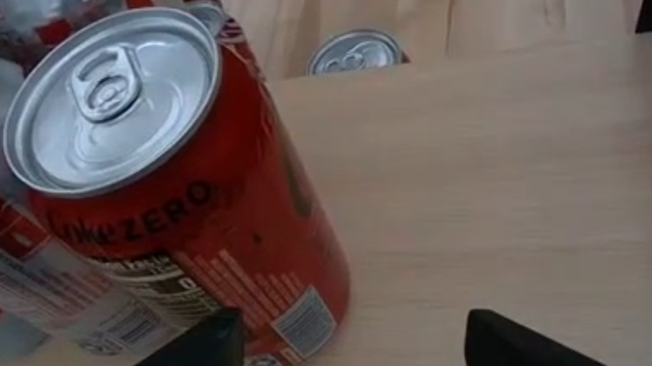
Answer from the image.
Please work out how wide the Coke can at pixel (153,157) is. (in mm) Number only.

53

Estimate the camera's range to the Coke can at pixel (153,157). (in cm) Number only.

11.0

